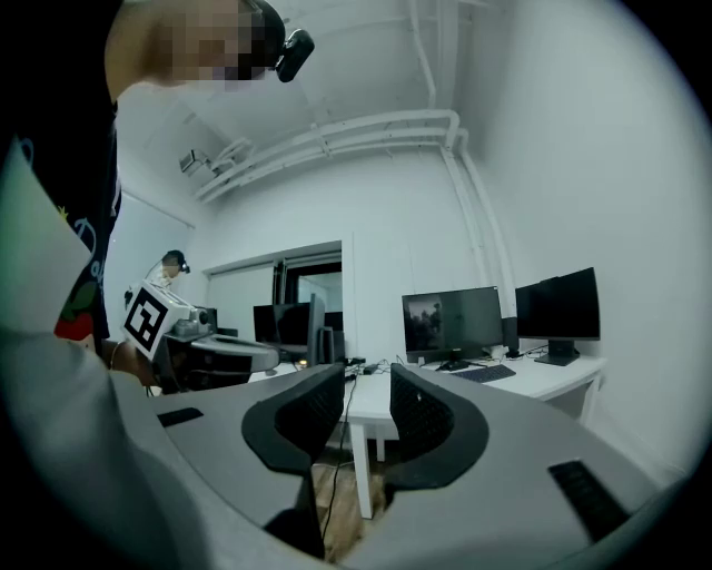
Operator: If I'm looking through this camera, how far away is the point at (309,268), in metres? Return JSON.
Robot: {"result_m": 1.719}
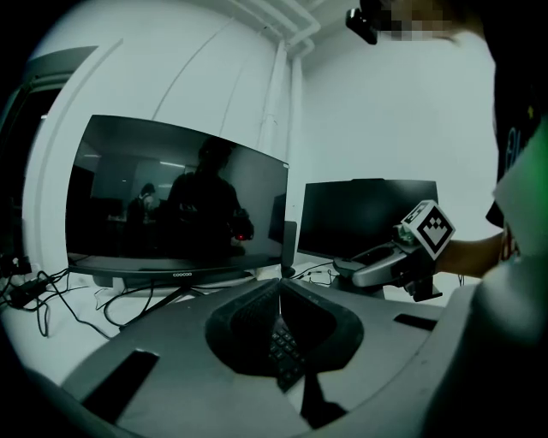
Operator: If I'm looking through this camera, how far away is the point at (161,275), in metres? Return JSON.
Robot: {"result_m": 0.221}
